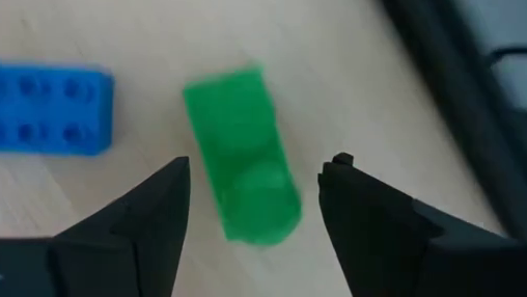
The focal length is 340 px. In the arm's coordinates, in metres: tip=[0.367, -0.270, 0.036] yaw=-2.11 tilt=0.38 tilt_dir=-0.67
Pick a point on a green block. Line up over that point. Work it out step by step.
Green block: at (243, 167)
Where the gripper would land: (242, 159)
Gap right in the image ≈ 0.000 m
Gap up in the image ≈ -0.004 m
Image right, in the arm's axes = (cos(yaw), sin(yaw)) = (cos(-2.11), sin(-2.11)) = (-0.513, -0.858)
Image up, in the arm's axes = (-sin(yaw), cos(yaw)) = (0.858, -0.513)
Move = gap right * image right + gap up * image up = 0.000 * (-0.513, -0.858) + (-0.004) * (0.858, -0.513) = (-0.003, 0.002) m
Target = tip + move = (0.367, -0.270) + (-0.003, 0.002) = (0.364, -0.268) m
Distance to move = sqrt((-0.003)^2 + 0.002^2) = 0.004 m
Already lined up (within 0.02 m)? 0.004 < 0.02, so yes
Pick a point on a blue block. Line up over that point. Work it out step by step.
Blue block: at (17, 107)
Where the gripper would land: (242, 159)
Gap right in the image ≈ -0.083 m
Gap up in the image ≈ 0.019 m
Image right, in the arm's axes = (cos(yaw), sin(yaw)) = (cos(-2.11), sin(-2.11)) = (-0.513, -0.858)
Image up, in the arm's axes = (-sin(yaw), cos(yaw)) = (0.858, -0.513)
Move = gap right * image right + gap up * image up = -0.083 * (-0.513, -0.858) + 0.019 * (0.858, -0.513) = (0.059, 0.061) m
Target = tip + move = (0.367, -0.270) + (0.059, 0.061) = (0.426, -0.209) m
Distance to move = sqrt(0.059^2 + 0.061^2) = 0.085 m
Already lined up (within 0.02 m)? 0.085 >= 0.02, so no
